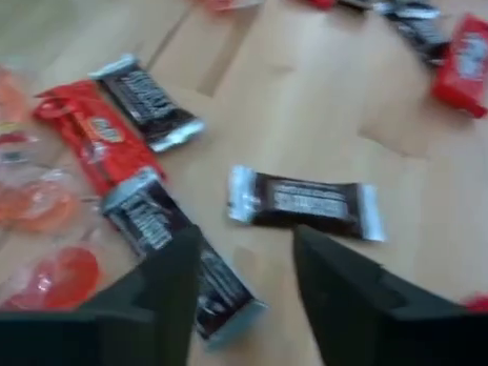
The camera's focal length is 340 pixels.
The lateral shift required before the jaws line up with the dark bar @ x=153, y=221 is 0.038 meters to the left.
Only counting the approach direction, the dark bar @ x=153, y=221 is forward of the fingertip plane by 0.039 meters.
